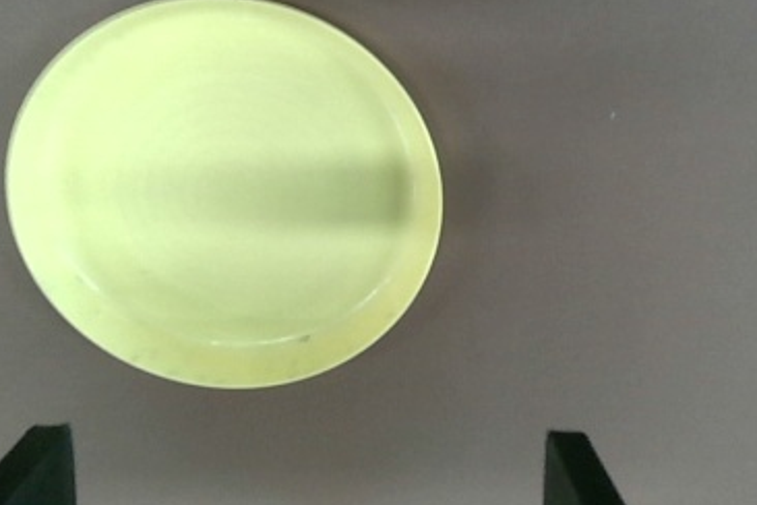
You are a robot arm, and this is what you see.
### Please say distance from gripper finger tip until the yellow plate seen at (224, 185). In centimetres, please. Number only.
19.9

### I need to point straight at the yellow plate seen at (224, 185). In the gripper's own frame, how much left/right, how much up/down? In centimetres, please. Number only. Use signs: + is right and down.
-5.1, -2.5

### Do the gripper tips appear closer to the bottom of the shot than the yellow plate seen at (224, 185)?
yes

